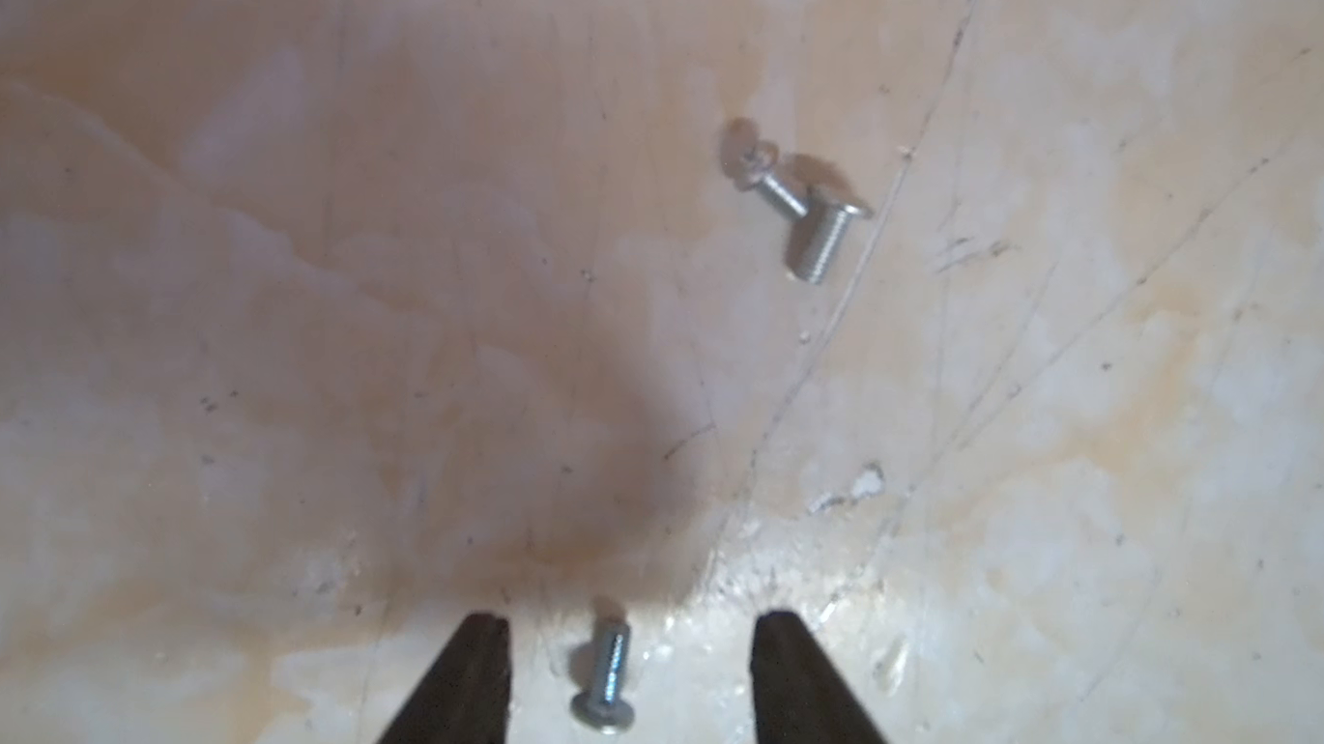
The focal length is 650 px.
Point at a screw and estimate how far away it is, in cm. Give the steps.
Pixel: (604, 712)
Edges: (598, 621), (603, 733)
Apparent size = sqrt((603 - 598)^2 + (733 - 621)^2) = 112 px
Real size ≈ 2.0 cm
Distance = focal length * real size / apparent size = 650 * 2.0 / 112 = 11.6 cm
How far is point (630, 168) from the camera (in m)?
0.111
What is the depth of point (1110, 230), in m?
0.122
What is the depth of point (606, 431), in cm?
11.5
